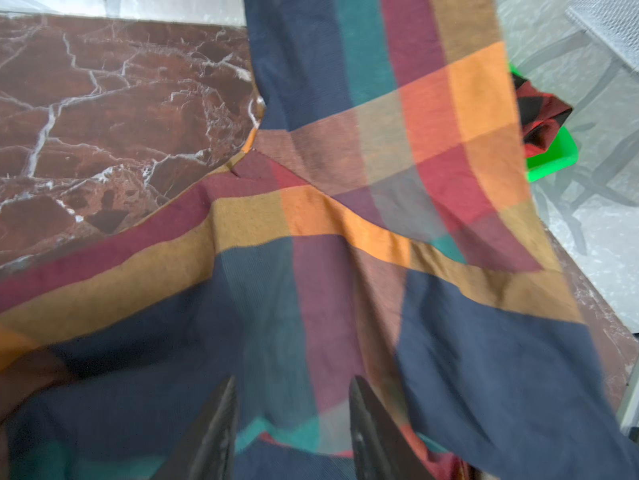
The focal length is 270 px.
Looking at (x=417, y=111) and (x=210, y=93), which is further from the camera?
(x=210, y=93)

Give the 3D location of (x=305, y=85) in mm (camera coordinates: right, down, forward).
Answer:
(-14, -130, 241)

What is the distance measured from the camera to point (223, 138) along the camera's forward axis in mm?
314

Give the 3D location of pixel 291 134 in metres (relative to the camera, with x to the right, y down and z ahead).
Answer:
(-0.027, -0.093, 0.252)

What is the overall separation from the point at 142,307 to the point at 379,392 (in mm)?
179

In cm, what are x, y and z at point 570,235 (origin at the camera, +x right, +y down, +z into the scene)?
(47.6, -0.9, 56.3)

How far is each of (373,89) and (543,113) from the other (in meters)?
0.363

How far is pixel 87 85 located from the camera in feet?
0.881

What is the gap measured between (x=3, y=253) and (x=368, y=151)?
0.973 feet

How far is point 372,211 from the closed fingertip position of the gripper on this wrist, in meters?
0.168

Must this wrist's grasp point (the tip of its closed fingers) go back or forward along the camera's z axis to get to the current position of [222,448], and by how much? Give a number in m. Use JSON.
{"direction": "back", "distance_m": 0.019}

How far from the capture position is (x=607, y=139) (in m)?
0.494

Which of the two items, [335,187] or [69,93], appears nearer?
[335,187]

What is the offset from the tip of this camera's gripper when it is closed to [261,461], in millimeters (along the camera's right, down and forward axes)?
(-28, 82, 76)

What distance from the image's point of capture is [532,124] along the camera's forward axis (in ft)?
1.483

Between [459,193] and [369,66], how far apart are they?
127 millimetres

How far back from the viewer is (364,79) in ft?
0.795

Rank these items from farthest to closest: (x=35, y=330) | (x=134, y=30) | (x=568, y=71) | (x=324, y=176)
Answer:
(x=568, y=71), (x=134, y=30), (x=324, y=176), (x=35, y=330)

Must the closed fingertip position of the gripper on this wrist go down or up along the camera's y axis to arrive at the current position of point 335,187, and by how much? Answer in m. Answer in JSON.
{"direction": "up", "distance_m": 0.092}

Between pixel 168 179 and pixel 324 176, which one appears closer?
pixel 324 176

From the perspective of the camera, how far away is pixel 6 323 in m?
0.148

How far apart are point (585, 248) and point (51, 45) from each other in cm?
86.8

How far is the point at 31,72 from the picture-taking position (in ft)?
0.818

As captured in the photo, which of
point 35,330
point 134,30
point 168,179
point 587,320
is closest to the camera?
point 35,330

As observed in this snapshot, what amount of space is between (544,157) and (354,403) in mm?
522

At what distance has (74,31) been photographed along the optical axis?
0.954 feet

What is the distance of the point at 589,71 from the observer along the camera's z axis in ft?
1.600
